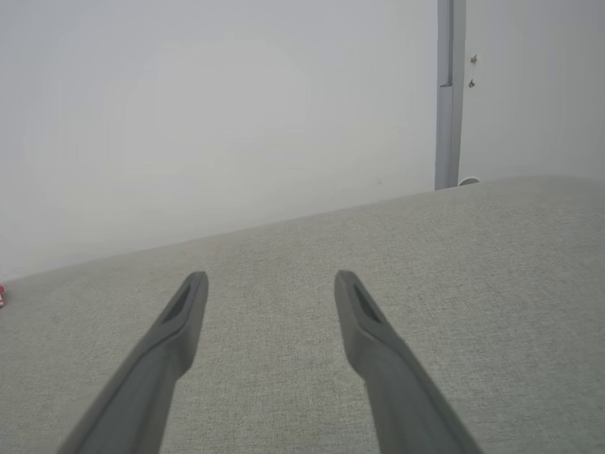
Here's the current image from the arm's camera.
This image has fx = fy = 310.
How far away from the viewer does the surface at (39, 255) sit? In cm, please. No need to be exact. Roughly 60 centimeters from the viewpoint.
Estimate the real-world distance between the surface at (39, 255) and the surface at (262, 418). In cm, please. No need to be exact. I'd say 67 centimeters.
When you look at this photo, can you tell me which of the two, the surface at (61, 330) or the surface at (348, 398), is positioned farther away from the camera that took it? It's the surface at (61, 330).
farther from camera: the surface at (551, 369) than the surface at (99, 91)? Nope
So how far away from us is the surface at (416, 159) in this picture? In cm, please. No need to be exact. Roughly 58 centimeters from the viewpoint.
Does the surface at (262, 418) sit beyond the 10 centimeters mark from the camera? Yep
